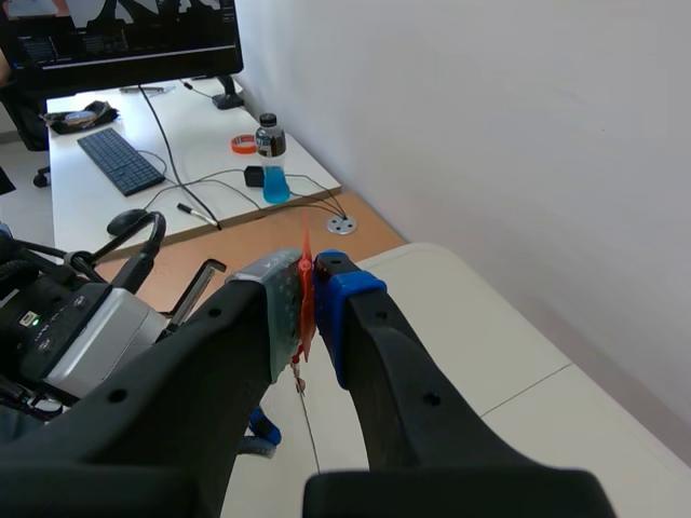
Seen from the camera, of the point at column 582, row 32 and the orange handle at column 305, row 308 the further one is the point at column 582, row 32.
